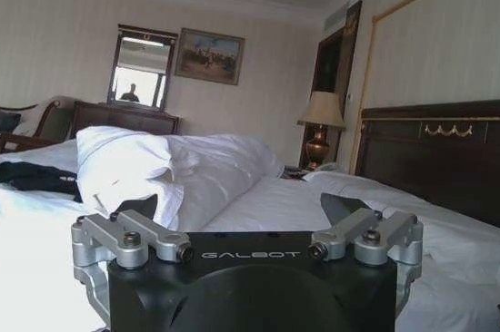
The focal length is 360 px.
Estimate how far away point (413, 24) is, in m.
2.405
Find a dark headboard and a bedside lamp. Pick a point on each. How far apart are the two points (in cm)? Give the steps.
Dark headboard: at (444, 152), depth ≈ 183.6 cm
Bedside lamp: at (323, 112), depth ≈ 314.0 cm
Gap across the image ≈ 34.7 cm
Depth gap = 314.0 − 183.6 = 130.4 cm
Distance = √(gap across the image² + depth gap²) = √(34.7² + 130.4²) = 134.9 cm
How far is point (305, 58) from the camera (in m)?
4.547
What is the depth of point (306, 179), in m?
2.539
